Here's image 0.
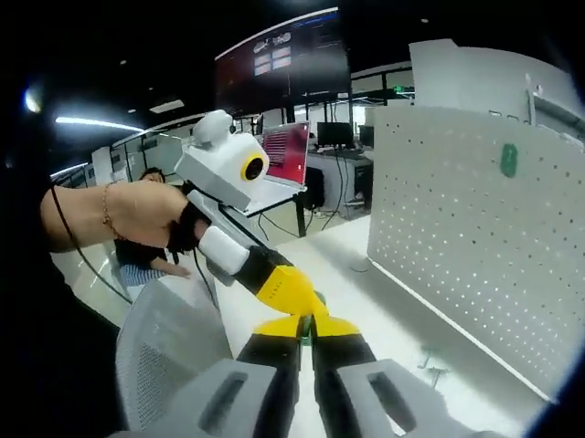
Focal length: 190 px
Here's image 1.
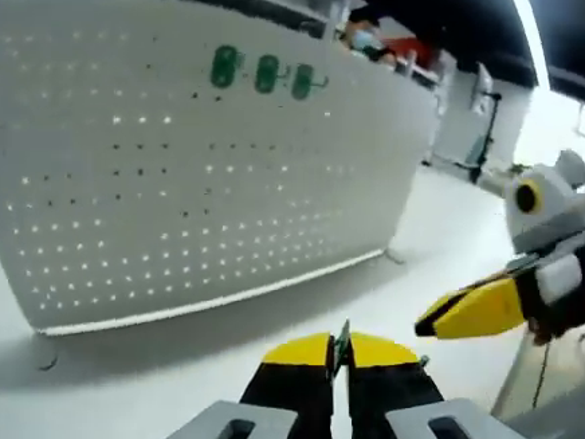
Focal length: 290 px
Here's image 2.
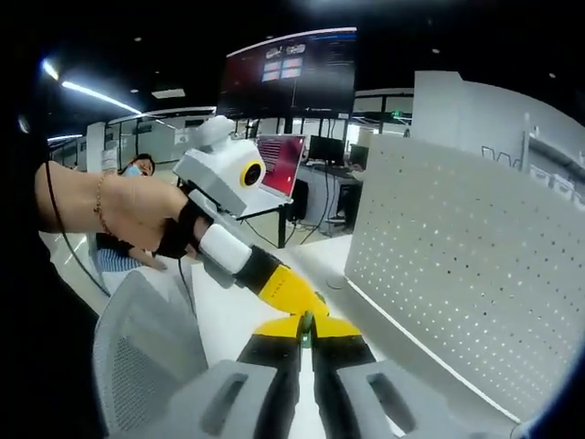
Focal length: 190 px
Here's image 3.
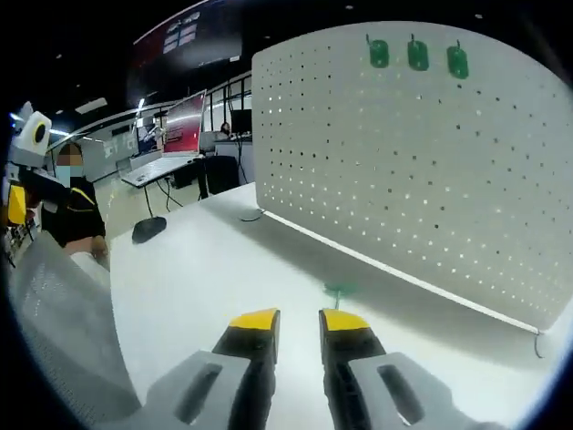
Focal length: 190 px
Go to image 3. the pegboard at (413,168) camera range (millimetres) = 194
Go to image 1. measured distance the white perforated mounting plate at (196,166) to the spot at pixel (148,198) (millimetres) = 62
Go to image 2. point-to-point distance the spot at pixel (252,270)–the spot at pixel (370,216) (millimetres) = 336
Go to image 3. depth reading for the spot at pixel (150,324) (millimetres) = 178
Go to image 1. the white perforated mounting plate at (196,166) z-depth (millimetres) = 289
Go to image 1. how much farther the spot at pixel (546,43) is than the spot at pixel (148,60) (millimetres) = 2006
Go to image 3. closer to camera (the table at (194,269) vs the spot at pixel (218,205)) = table at (194,269)
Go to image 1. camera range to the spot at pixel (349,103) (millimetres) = 370
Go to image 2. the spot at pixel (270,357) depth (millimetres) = 61
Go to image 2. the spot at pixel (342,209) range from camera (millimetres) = 2533
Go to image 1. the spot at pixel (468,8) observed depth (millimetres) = 2426
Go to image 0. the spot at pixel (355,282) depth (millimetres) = 421
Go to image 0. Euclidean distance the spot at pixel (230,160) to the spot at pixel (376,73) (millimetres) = 4380
